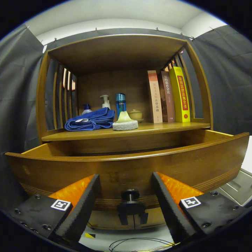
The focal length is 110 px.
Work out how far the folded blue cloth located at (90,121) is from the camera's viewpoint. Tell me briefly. The camera sees the folded blue cloth located at (90,121) at a depth of 397 millimeters.
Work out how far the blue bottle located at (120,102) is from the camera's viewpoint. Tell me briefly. The camera sees the blue bottle located at (120,102) at a depth of 589 millimeters.
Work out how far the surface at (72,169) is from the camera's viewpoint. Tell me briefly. The camera sees the surface at (72,169) at a depth of 146 millimeters.
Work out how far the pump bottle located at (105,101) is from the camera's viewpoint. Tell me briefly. The camera sees the pump bottle located at (105,101) at a depth of 619 millimeters.
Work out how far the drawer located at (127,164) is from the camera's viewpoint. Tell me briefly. The camera sees the drawer located at (127,164) at a depth of 146 millimeters.
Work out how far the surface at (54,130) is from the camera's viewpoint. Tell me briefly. The camera sees the surface at (54,130) at a depth of 383 millimeters.
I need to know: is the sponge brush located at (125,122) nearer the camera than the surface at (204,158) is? no
